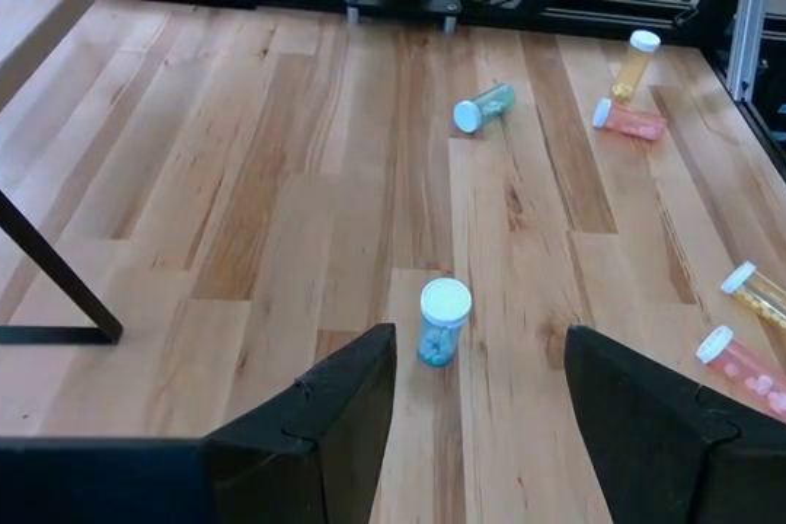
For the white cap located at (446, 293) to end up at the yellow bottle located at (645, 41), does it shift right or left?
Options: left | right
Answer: right
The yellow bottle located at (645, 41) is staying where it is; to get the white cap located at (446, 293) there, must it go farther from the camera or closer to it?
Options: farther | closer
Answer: farther
